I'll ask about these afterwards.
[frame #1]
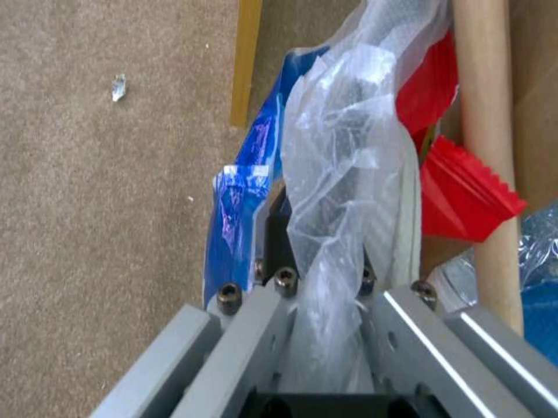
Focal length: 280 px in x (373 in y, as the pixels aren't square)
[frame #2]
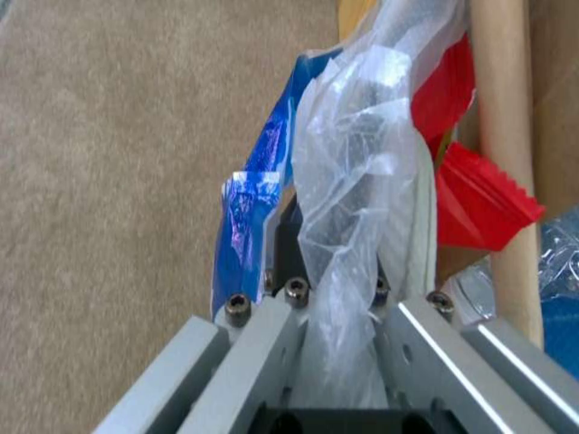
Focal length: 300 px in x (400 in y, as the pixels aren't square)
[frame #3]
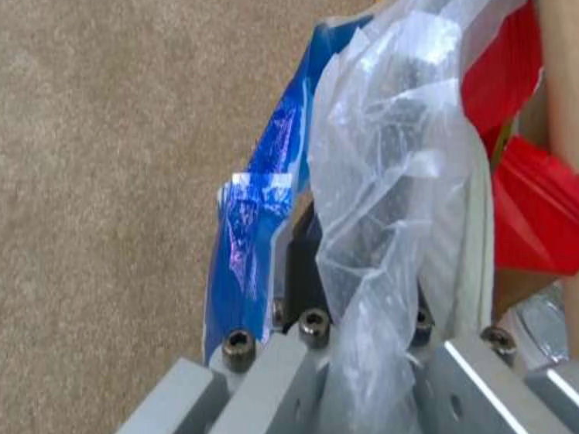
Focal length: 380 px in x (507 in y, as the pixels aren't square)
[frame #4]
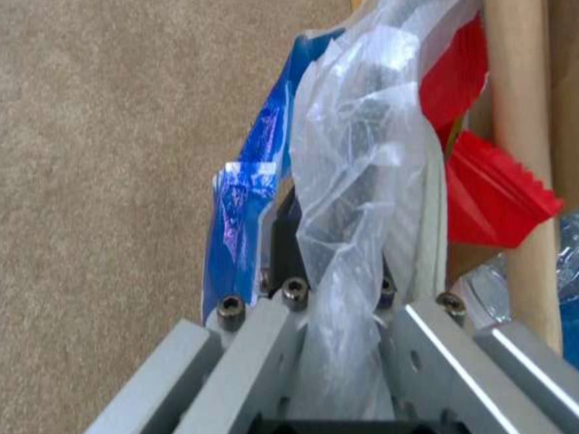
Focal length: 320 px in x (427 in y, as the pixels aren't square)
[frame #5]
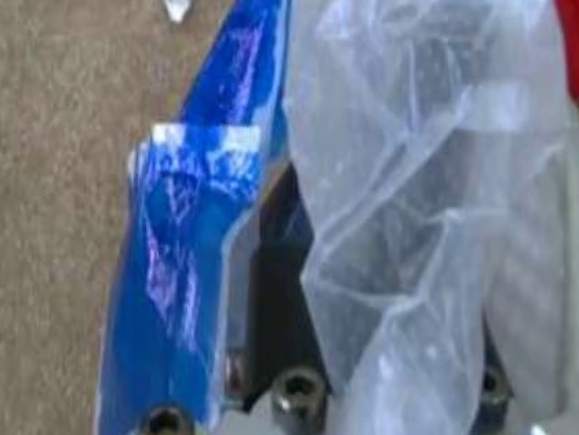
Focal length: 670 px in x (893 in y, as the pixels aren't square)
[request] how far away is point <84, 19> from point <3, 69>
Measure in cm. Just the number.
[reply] 5.3
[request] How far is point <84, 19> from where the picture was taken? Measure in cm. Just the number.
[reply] 41.1
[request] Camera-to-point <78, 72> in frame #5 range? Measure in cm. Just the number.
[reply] 40.1
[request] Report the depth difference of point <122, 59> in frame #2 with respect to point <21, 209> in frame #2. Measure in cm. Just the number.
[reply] 10.4
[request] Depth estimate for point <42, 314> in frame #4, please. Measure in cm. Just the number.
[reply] 33.4
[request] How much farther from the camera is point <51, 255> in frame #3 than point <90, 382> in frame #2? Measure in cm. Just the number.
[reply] 5.7
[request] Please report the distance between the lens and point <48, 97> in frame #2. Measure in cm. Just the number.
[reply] 41.7
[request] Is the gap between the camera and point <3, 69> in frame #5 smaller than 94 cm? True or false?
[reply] true
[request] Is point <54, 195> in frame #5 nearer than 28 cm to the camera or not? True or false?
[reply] false
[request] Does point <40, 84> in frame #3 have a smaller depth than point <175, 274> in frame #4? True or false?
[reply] false
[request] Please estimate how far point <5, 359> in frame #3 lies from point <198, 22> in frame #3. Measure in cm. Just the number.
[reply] 35.8
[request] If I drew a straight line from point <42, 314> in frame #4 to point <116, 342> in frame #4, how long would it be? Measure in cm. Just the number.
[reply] 8.0
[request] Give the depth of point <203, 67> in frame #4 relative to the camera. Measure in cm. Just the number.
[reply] 47.4
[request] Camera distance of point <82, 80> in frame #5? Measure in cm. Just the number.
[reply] 39.9
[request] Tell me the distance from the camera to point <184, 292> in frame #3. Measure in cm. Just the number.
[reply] 38.8
